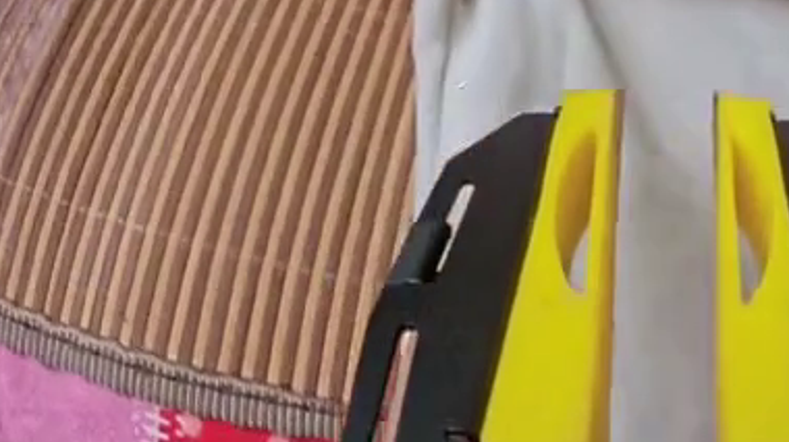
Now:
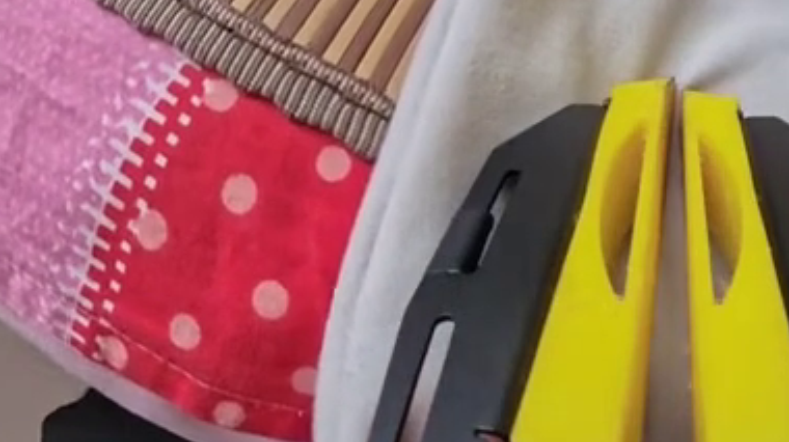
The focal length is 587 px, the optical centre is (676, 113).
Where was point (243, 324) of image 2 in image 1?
out of view
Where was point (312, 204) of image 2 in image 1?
out of view
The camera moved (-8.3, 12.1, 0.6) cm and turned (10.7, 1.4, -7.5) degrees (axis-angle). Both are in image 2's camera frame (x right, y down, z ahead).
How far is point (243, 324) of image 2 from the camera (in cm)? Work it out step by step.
In image 1: out of view, so can't triangulate
Depth by eye ~ 11.4 cm
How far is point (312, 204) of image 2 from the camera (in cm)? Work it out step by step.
In image 1: out of view, so can't triangulate
Depth by eye ~ 12.7 cm
